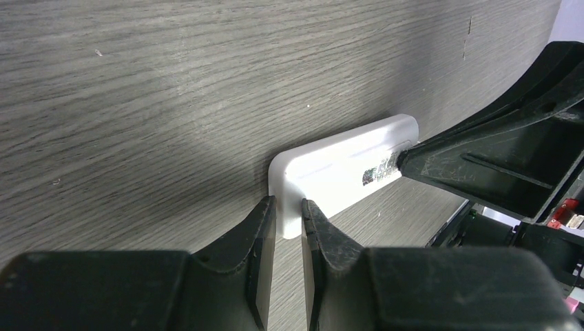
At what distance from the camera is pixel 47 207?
0.09m

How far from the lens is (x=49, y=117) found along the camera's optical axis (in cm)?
8.7

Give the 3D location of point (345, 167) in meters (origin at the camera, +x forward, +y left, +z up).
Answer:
(0.165, -0.030, -0.001)

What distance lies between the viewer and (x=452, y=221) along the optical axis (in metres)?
0.45

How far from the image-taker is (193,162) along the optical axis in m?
0.12

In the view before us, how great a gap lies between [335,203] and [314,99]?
0.06m

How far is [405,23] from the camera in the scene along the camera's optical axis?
0.20 meters

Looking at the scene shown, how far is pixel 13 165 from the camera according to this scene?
8.5 cm

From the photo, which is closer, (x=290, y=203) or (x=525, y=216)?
(x=290, y=203)

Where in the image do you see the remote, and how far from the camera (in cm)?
[344, 165], 16.4 cm

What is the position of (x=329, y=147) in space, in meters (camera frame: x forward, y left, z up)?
(0.161, -0.020, 0.010)

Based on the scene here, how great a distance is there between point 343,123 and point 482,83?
25.9cm

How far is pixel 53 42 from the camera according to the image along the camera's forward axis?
0.08 metres

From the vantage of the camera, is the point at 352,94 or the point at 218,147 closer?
the point at 218,147

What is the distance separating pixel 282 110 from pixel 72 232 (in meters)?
0.10

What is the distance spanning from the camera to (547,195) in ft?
0.55

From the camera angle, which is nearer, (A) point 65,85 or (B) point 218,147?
(A) point 65,85

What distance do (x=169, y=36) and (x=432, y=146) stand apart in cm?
15.7
